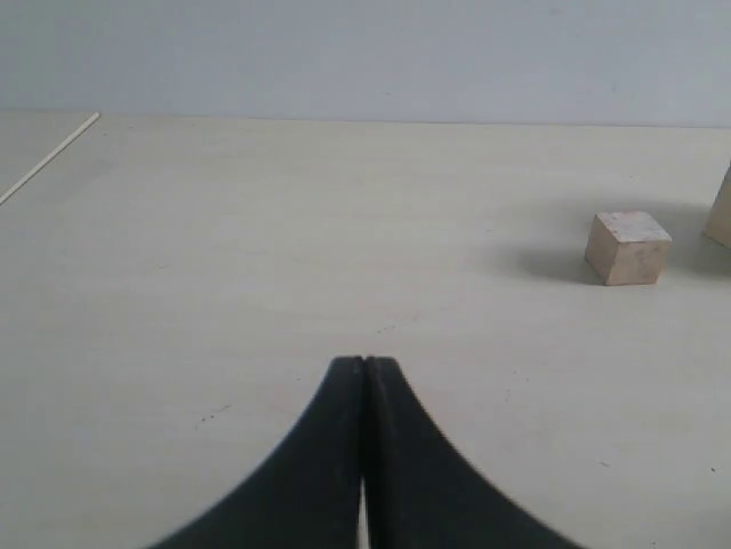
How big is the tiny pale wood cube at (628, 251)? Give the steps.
Physical span ≈ 5.2 cm
Endpoints: (627, 213), (630, 284)
Span in pixels = √((630 - 627)² + (284 - 213)²) = 71 px
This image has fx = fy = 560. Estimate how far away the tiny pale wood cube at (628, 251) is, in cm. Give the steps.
Depth = focal length · physical span / span in pixels = 560 · 5.2 / 71 = 41.0 cm
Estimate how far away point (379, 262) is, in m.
0.444
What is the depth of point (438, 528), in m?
0.062
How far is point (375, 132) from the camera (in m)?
0.645
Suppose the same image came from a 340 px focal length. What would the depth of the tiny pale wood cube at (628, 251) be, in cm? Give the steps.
Depth = focal length · physical span / span in pixels = 340 · 5.2 / 71 = 24.9 cm
